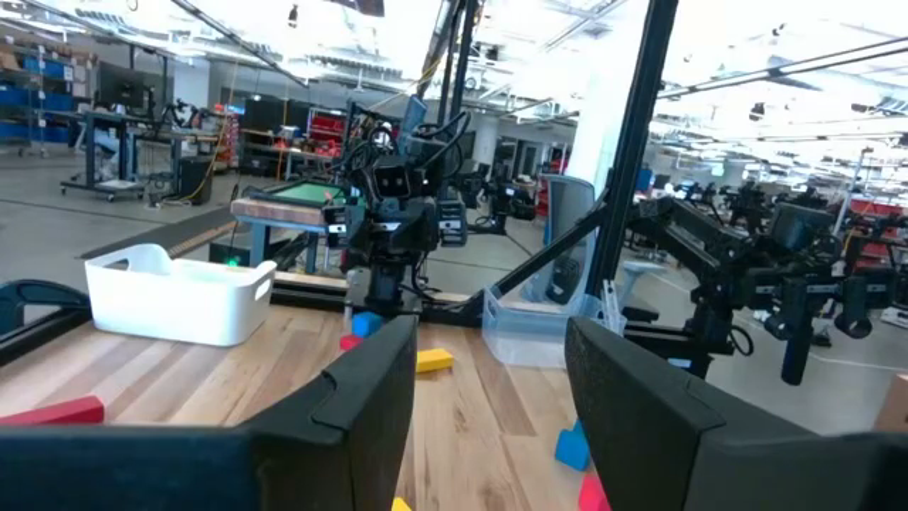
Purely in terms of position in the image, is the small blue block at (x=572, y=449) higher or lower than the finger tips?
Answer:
lower
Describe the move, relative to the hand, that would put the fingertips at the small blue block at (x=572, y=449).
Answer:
right: 99 millimeters, down: 263 millimeters, forward: 253 millimeters
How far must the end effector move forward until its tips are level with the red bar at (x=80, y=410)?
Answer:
212 millimeters
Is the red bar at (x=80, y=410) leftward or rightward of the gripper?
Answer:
left
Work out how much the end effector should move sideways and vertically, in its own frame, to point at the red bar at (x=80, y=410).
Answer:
left: 322 millimeters, down: 190 millimeters
